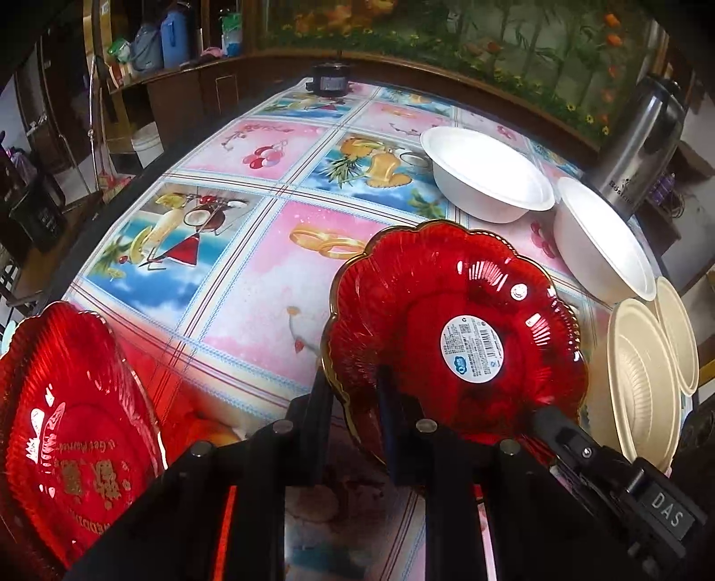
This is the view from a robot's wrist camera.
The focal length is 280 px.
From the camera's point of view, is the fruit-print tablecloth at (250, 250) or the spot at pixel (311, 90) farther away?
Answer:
spot at pixel (311, 90)
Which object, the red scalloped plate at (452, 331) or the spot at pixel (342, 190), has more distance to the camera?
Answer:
spot at pixel (342, 190)
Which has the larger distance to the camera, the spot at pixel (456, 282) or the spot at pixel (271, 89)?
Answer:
spot at pixel (271, 89)
